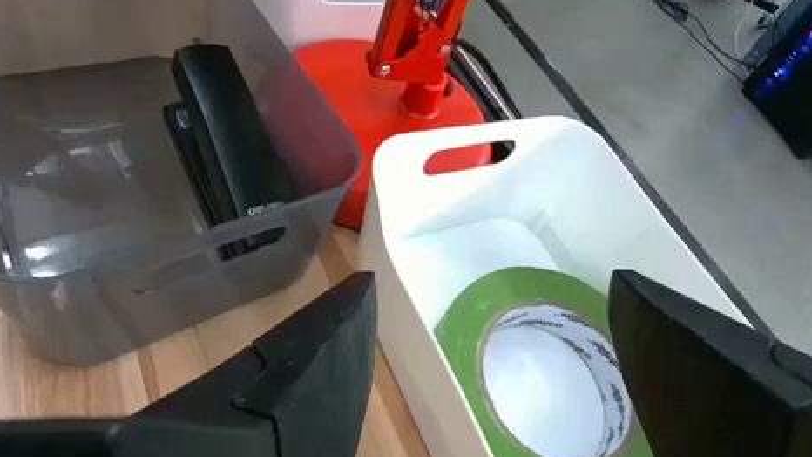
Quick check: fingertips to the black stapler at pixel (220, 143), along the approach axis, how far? Around 157 mm.
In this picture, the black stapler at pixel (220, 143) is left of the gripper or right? Left.
